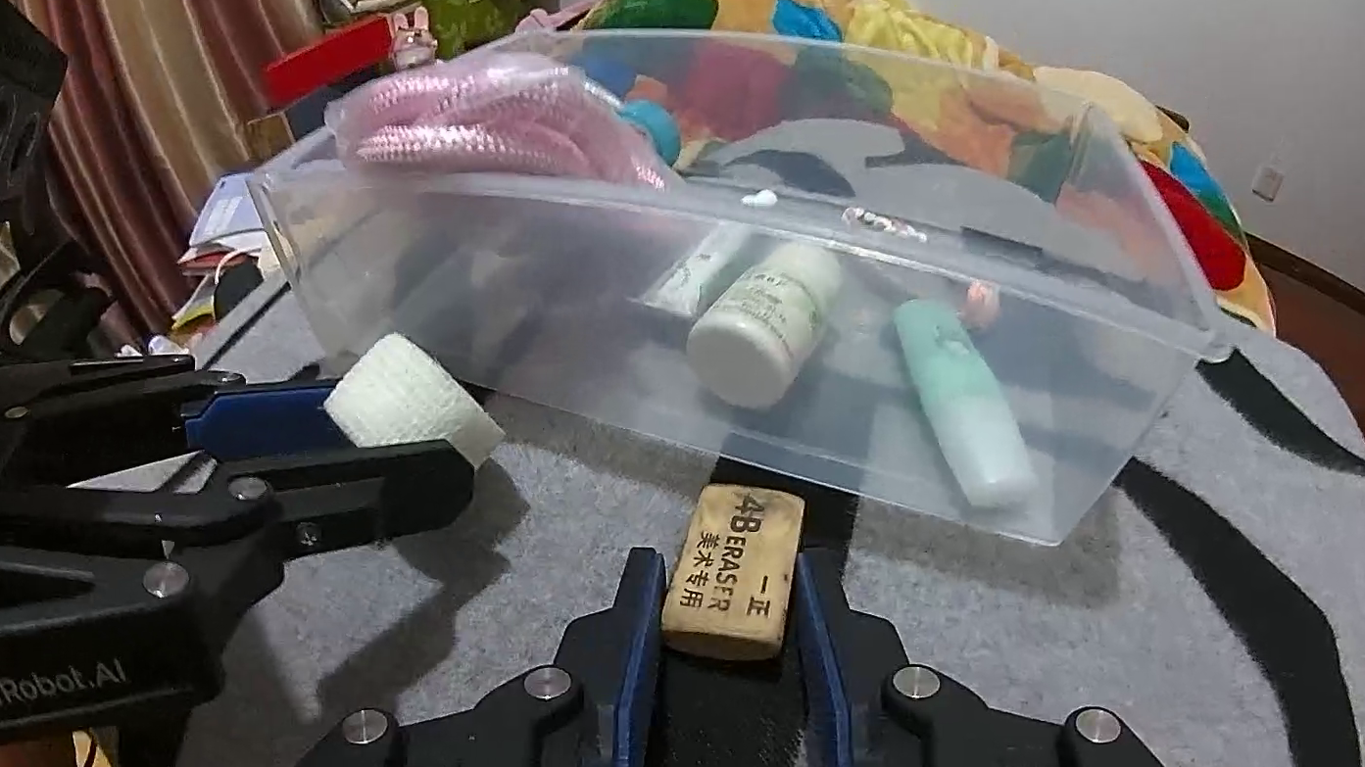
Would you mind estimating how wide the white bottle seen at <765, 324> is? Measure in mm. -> 21 mm
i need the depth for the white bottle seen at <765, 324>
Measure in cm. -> 11.7 cm
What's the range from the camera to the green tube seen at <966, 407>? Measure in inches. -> 4.5 in
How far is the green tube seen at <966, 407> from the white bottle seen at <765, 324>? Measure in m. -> 0.043 m
